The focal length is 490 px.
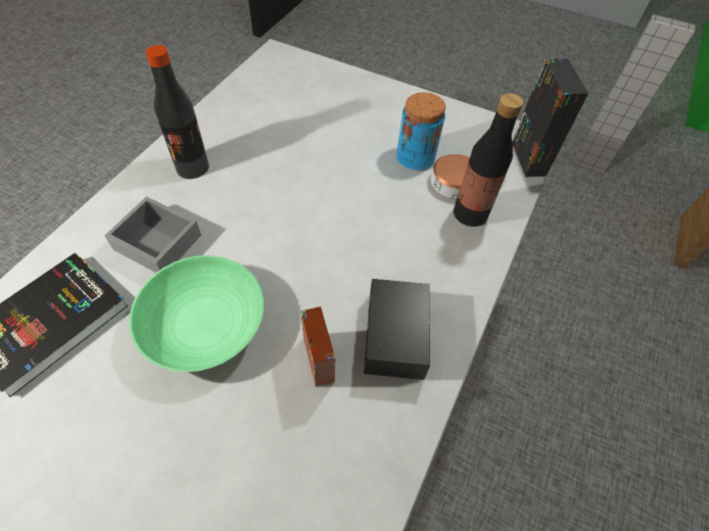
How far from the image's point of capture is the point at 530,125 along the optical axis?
0.868 meters

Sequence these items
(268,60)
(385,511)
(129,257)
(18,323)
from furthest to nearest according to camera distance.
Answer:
(268,60) → (129,257) → (18,323) → (385,511)

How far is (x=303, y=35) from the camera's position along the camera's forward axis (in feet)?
7.501

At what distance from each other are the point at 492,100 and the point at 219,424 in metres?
1.849

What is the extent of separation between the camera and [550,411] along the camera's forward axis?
132.0 cm

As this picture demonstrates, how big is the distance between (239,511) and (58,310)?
37.9 cm

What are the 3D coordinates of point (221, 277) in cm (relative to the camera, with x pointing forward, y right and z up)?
(73.1, -20.1, -1.8)

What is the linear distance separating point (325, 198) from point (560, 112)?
0.404 meters

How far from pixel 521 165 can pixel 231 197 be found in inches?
20.97

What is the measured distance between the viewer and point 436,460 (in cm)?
123.5

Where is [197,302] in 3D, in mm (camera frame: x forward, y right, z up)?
(720, -233, -55)

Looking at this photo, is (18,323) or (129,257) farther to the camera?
(129,257)

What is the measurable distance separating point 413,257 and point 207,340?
0.339 metres

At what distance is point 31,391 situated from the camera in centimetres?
63.8

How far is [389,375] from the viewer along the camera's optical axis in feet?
2.195

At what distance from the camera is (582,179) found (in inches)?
71.48

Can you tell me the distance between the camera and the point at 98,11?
234.1 centimetres

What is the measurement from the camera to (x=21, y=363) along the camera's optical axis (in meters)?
0.637

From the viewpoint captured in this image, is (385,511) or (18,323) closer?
(385,511)

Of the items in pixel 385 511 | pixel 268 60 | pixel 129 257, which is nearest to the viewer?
pixel 385 511

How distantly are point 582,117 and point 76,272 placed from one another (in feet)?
6.450

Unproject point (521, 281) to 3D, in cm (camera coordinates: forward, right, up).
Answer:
(154.9, 52.1, -4.9)
